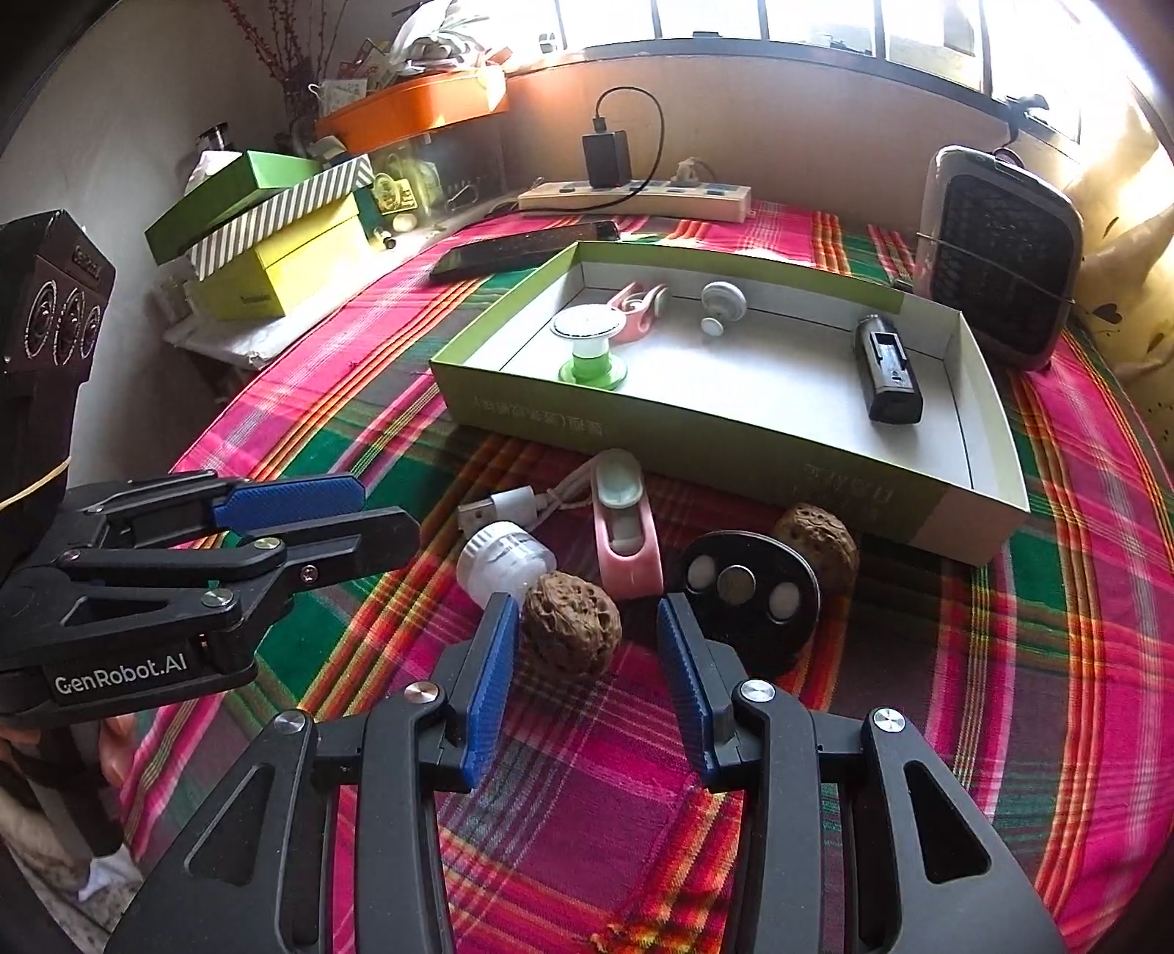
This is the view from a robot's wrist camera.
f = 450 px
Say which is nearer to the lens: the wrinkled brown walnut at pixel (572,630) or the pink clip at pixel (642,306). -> the wrinkled brown walnut
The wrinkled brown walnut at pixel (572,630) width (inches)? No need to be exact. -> 1 inch
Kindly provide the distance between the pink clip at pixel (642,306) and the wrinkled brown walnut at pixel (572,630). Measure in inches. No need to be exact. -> 7 inches
